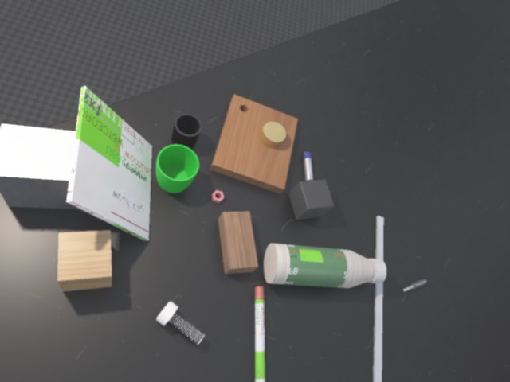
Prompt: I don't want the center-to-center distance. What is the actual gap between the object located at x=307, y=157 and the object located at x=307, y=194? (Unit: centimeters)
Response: 1 centimetre

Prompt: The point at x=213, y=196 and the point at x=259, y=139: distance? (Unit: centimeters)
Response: 11 centimetres

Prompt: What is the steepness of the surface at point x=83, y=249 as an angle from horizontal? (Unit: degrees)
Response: 0°

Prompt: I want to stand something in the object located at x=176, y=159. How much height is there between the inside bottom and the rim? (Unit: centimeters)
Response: 4 centimetres

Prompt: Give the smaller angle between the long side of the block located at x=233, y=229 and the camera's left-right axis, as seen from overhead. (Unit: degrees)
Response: 81°

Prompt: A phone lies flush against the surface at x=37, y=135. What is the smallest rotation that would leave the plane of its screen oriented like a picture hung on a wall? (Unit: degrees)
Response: 90°

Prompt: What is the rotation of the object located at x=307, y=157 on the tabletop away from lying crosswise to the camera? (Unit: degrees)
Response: 89°

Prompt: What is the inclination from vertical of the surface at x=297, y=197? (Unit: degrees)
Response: 0°

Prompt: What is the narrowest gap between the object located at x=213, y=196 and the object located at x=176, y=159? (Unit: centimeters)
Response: 3 centimetres

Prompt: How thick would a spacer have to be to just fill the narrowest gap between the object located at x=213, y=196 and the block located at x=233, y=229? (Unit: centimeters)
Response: 2 centimetres

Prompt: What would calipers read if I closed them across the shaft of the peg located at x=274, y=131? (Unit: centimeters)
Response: 3 centimetres

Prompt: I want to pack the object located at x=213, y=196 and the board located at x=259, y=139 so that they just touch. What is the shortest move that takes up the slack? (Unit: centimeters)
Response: 3 centimetres

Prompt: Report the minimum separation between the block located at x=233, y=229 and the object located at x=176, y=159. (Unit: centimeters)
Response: 5 centimetres

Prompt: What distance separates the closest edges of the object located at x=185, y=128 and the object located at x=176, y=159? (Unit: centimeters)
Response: 2 centimetres

